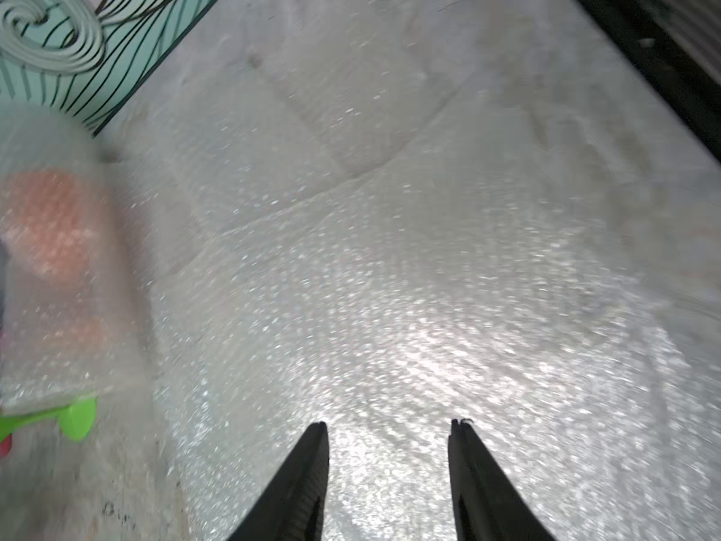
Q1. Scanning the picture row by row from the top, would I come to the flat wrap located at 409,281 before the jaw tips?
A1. Yes.

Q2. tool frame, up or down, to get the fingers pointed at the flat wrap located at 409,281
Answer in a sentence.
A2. In the gripper's own frame, the vertical direction toward the flat wrap located at 409,281 is down.

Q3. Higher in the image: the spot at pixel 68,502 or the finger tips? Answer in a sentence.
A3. The finger tips are higher in the image.

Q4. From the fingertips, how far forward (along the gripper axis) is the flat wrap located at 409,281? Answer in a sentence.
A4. The remaining forward travel before the fingers are even with the flat wrap located at 409,281 is 6.1 inches.

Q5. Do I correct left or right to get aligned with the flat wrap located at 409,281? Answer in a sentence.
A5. To reach the flat wrap located at 409,281, the hand has to go right.

